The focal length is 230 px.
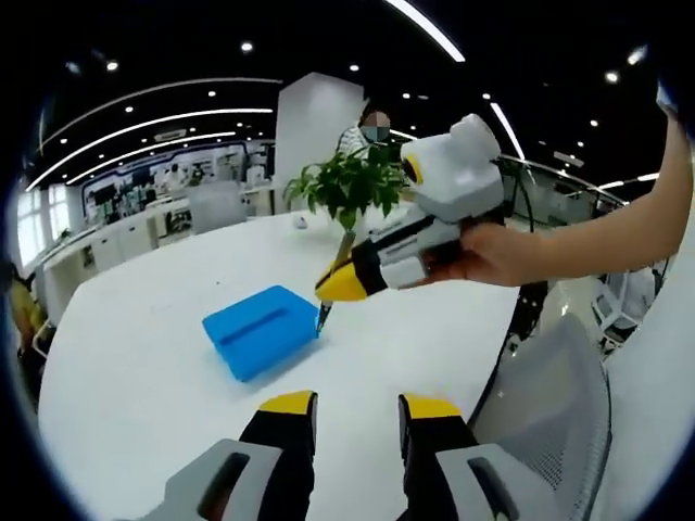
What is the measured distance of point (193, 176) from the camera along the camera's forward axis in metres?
3.549

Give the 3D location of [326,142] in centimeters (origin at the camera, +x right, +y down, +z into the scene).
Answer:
(-45.6, -184.6, 262.8)

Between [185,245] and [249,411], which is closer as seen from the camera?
[249,411]

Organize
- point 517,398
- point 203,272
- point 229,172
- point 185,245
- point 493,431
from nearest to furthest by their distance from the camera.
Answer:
point 493,431 → point 517,398 → point 203,272 → point 185,245 → point 229,172

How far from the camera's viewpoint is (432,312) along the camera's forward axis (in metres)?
0.464

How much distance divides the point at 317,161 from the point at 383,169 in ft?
8.007

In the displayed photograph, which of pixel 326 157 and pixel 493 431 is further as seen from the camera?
pixel 326 157

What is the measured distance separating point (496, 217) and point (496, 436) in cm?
26.7

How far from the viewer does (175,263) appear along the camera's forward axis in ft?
1.949

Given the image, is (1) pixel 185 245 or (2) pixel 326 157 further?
(2) pixel 326 157

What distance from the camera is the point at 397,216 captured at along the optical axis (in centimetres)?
123.8

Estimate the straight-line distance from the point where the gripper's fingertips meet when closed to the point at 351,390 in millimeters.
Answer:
198

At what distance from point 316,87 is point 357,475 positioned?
3422 millimetres

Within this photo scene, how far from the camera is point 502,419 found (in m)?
0.227

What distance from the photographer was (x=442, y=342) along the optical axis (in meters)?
0.382

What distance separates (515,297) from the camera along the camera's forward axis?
528 millimetres

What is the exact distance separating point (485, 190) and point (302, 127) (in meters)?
3.242

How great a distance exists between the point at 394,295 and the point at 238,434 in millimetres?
411

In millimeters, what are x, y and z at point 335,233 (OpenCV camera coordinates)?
(-94, -175, 831)

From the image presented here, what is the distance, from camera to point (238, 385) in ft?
0.888

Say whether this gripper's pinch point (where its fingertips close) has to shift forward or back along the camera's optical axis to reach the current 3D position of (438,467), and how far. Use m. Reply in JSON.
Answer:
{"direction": "back", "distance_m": 0.068}

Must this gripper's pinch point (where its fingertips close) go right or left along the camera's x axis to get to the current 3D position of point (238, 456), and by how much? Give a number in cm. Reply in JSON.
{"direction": "left", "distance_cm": 4.2}

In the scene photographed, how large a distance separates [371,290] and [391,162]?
0.651 m

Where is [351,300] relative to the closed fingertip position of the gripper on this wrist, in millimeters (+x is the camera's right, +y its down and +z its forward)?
(-11, -42, 82)

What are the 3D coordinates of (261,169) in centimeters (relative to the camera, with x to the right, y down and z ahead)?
(-154.0, -172.7, 301.0)

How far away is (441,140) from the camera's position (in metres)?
0.133

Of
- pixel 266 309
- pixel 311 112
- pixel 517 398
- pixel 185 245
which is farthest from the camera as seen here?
pixel 311 112
